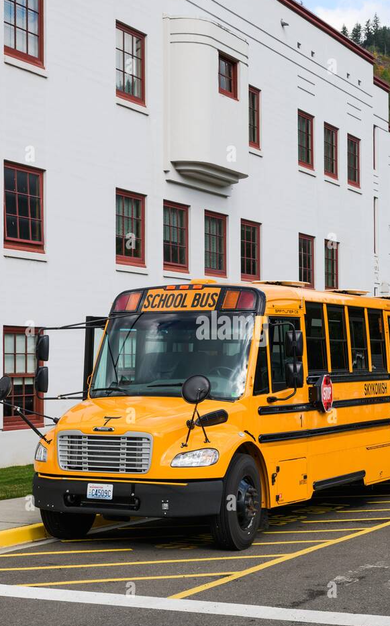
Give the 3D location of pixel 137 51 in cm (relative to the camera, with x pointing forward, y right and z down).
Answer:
(2296, -125, -574)

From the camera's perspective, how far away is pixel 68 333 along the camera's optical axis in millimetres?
20372

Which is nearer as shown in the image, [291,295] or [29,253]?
[291,295]

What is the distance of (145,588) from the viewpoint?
8.61 m

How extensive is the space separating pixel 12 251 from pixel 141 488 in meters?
9.59

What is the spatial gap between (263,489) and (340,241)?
22.3 meters

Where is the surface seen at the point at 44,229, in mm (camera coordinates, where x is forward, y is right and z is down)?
(19773, -2861, -1580)

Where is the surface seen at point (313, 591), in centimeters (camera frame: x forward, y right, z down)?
(842, 98, 232)

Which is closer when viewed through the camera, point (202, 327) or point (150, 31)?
point (202, 327)

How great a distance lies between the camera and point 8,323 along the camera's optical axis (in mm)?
18692

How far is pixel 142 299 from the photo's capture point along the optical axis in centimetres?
1204

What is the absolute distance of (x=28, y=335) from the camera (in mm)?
19251

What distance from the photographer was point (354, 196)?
33.9 metres

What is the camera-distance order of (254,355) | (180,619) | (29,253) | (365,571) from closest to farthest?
(180,619) < (365,571) < (254,355) < (29,253)

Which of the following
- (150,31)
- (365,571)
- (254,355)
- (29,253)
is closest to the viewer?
(365,571)

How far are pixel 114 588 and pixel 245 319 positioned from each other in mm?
3742

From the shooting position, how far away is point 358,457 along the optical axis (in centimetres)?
1309

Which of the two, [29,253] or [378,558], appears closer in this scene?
[378,558]

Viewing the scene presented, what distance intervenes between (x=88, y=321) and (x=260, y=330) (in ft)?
7.34

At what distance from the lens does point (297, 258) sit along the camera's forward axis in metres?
29.6

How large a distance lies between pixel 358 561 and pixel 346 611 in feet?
6.83

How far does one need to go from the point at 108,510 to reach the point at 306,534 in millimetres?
2544

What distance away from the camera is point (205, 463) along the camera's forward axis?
33.1ft
